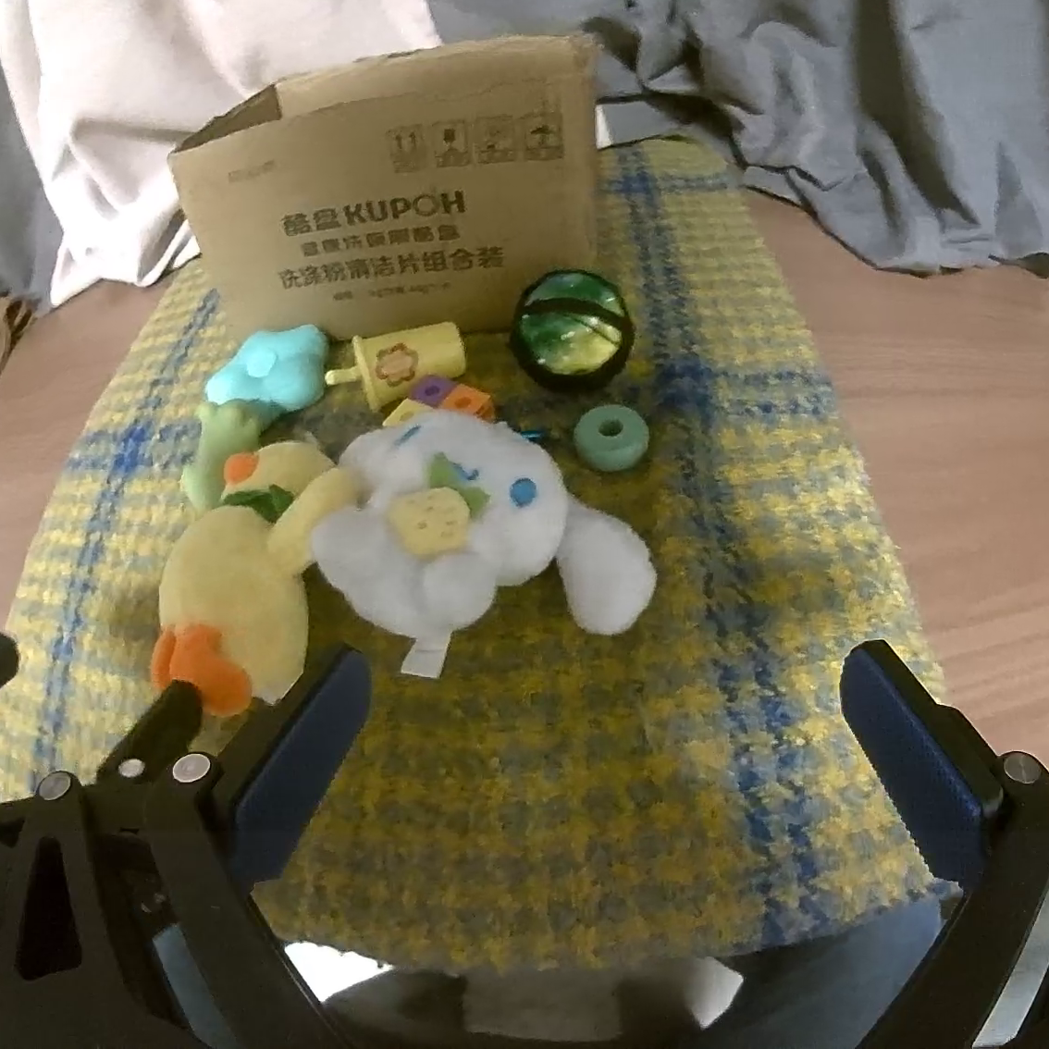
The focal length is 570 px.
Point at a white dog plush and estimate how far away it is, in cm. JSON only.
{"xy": [476, 532], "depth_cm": 18.1}
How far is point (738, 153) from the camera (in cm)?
46.7
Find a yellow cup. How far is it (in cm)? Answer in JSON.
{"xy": [407, 361], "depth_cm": 26.9}
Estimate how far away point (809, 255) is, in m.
0.39
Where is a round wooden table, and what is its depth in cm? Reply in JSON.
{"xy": [1013, 449], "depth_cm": 27.8}
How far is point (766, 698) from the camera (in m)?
0.20
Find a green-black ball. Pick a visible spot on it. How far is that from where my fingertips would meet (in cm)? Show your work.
Where the fingertips would meet: at (609, 639), depth: about 12.9 cm
Green-black ball: at (571, 328), depth: about 25.2 cm
Forward = object depth - fingertip depth = 25.2 - 12.9 = 12.3 cm
Right of the fingertips: about -1.6 cm
Down from the fingertips: about -10.5 cm
Distance = sqrt(forward^2 + right^2 + down^2) = sqrt(12.3^2 + (-1.6)^2 + (-10.5)^2) = 16.3 cm
